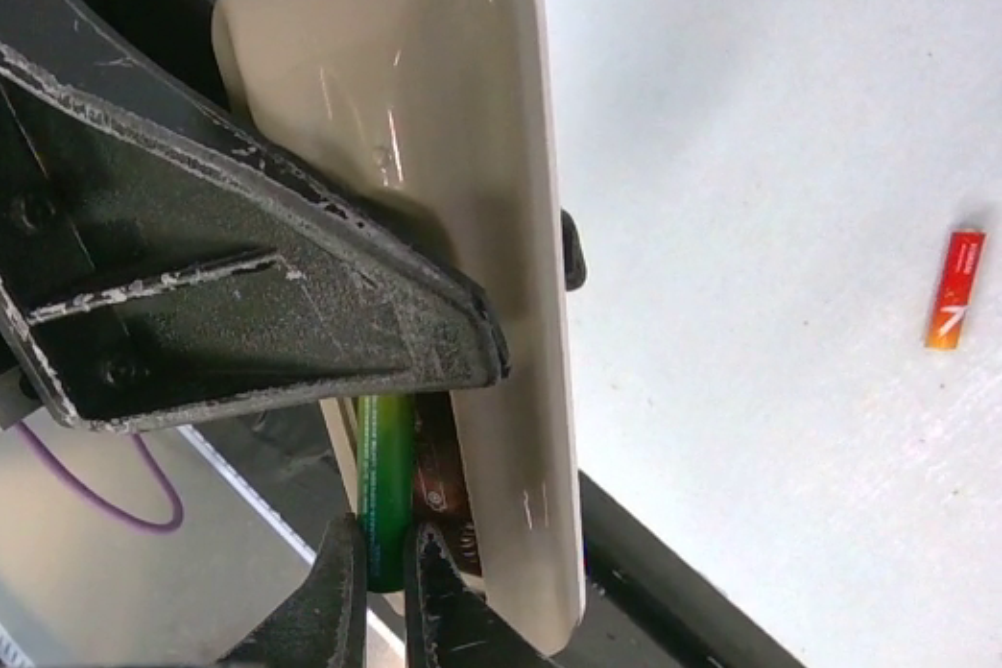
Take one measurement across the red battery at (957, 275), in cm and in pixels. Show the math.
Physical size ~ 4.5 cm
Edges: (938, 351), (970, 228)
Size in pixels = sqrt((970 - 938)**2 + (351 - 228)**2) = 127 px
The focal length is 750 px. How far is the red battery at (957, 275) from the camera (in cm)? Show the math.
Distance from the camera = focal length * physical size / size in pixels = 750 * 4.5 / 127 = 26.6 cm
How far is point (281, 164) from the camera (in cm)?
10.4
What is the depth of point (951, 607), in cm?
30.9
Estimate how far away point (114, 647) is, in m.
0.617
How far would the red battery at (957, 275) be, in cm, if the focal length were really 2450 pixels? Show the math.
Distance from the camera = focal length * physical size / size in pixels = 2450 * 4.5 / 127 = 86.8 cm
